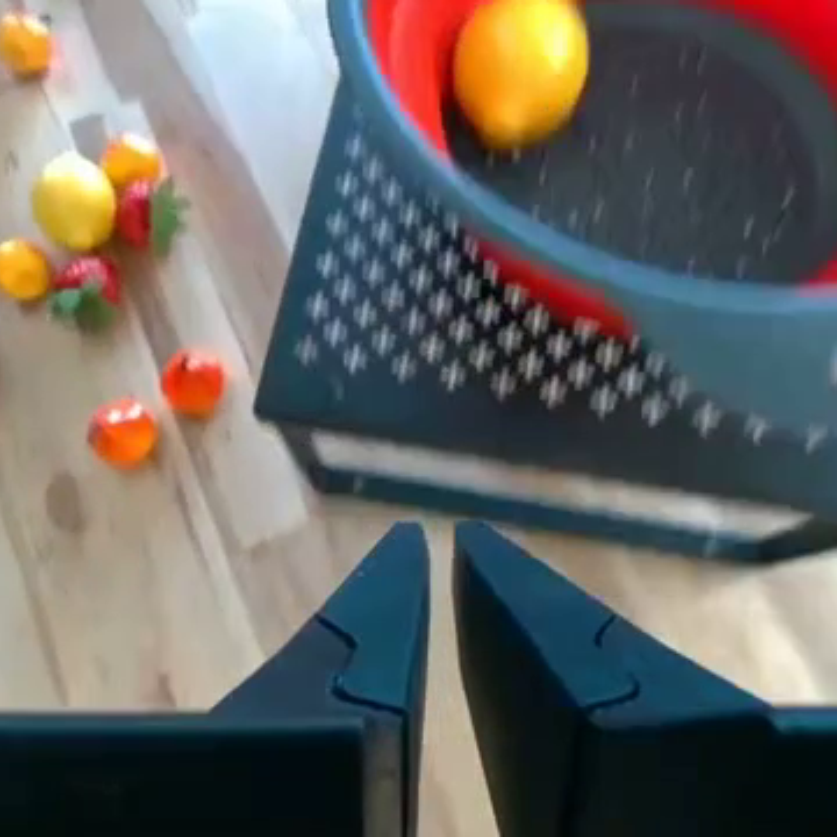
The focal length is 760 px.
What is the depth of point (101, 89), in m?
0.452
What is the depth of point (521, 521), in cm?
36.0
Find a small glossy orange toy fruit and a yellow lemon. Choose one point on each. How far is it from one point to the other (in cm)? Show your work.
Small glossy orange toy fruit: at (122, 426), depth ~ 35.6 cm
Yellow lemon: at (519, 66), depth ~ 23.2 cm
Difference across the image ~ 19.9 cm
Depth difference = 35.6 - 23.2 = 12.4 cm
Distance = sqrt(difference across the image**2 + depth difference**2) = sqrt(19.9**2 + 12.4**2) = 23.4 cm
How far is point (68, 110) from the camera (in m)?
0.448
